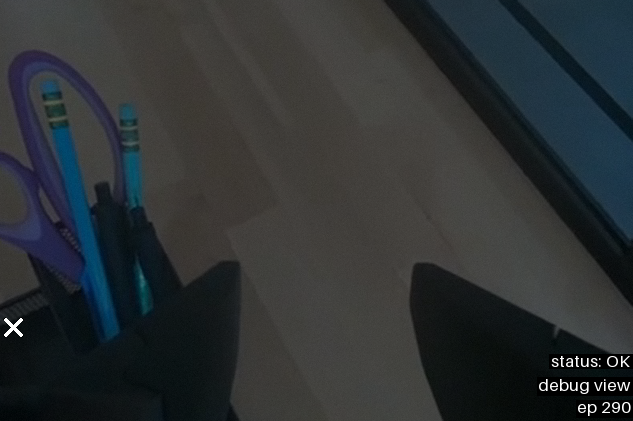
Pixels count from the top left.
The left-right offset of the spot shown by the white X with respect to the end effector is 15.9 centimetres left.
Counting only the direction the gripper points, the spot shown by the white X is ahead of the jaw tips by 14.5 centimetres.
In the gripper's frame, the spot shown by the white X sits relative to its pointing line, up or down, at 10.4 centimetres down.
